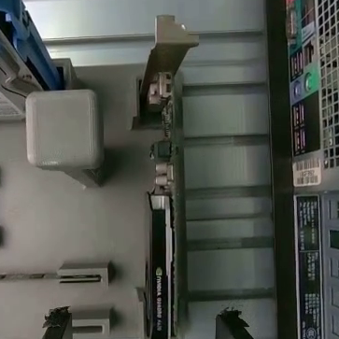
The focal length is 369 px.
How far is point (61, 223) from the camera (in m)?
0.28
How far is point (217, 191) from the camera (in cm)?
28.3
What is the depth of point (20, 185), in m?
0.28
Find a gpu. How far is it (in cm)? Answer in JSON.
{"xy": [161, 265], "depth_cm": 20.6}
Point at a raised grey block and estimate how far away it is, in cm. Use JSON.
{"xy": [63, 128], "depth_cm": 13.9}
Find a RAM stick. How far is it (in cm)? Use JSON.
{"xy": [4, 276], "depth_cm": 26.7}
